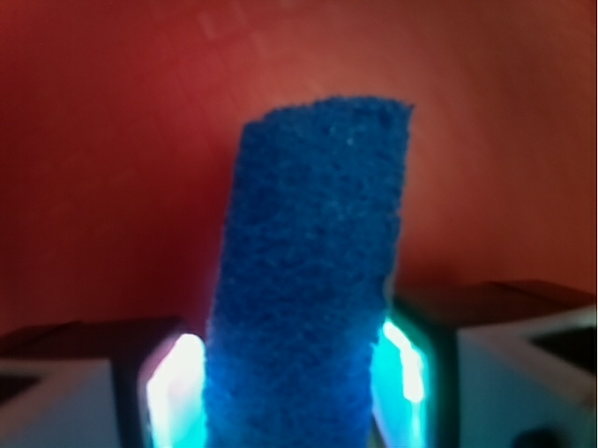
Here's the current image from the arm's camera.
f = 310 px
**Say the depth of the point at (434, 63). [cm] A rough figure will do. Write numbers in words.**
Seven centimetres.

**So how far away from us is the point at (370, 19) in this picture in cm? A rough figure will do. Write numbers in words.**
Seven centimetres.

**So how far away from us is the point at (445, 19) in this picture in cm? A rough figure will do. Write numbers in words.**
Seven centimetres.

**How far off is the point at (546, 162) from whoever took this picture in cm? A rough figure will do. Write numbers in words.**
Eight centimetres.

**Quick check: how far is the point at (445, 19) from the point at (546, 162) in cm? A rough figure will do. Write numbers in words.**
Five centimetres.

